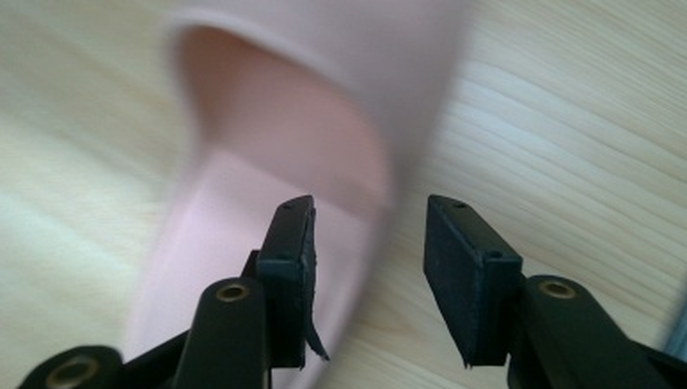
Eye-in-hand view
How far does the point at <361, 240> lie from the point of view of this shot? 18.0 centimetres
How much distance lies between the point at <355, 283> and the point at <6, 233>, point to point? 16.8 centimetres
Is the camera closer to the blurred slipper at <318, 111> than to the point at <512, 283>? No
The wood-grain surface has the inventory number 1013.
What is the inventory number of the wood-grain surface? Its inventory number is 1013.
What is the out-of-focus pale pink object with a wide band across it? It is a slipper.
How far does the point at <119, 119> sit from the blurred slipper at <318, 111>? 9.6 centimetres
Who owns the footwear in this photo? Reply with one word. Unknown
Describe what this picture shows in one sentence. The open black jaws of a gripper are held above a blurry pale pink slipper lying on a light wood-grain surface.
